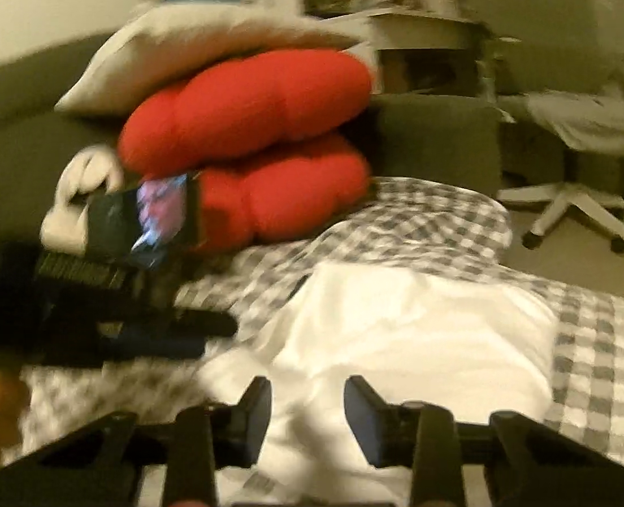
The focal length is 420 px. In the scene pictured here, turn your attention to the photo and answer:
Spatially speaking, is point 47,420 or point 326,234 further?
point 326,234

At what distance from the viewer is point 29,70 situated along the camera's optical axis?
664 mm

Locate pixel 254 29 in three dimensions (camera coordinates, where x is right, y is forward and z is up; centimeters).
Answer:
(-8.0, 52.7, 31.5)

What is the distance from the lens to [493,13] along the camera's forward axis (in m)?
1.257

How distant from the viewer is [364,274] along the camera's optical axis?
0.303 metres

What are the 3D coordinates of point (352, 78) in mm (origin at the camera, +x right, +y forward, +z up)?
(55, 541, 240)

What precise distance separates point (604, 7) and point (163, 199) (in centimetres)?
178.1

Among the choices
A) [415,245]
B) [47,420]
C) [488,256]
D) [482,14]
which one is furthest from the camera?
[482,14]

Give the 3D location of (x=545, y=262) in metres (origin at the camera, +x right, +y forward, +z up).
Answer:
(0.721, 1.159, -0.016)

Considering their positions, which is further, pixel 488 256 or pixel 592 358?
pixel 488 256

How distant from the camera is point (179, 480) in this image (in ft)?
0.201

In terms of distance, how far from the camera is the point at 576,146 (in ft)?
3.313

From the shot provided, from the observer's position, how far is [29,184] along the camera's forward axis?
2.105ft

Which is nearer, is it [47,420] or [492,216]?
[47,420]

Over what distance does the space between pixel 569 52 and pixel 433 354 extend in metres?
1.547

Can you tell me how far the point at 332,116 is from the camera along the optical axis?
1.749ft

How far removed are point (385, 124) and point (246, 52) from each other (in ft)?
0.787

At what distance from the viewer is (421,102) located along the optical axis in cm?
62.7

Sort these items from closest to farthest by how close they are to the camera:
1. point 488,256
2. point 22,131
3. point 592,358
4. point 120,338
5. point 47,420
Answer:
point 120,338 → point 592,358 → point 47,420 → point 488,256 → point 22,131

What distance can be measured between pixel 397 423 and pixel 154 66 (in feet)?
1.731

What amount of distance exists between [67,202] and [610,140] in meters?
1.366

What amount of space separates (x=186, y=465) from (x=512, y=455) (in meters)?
0.060

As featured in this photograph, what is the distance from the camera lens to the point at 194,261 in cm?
51.1
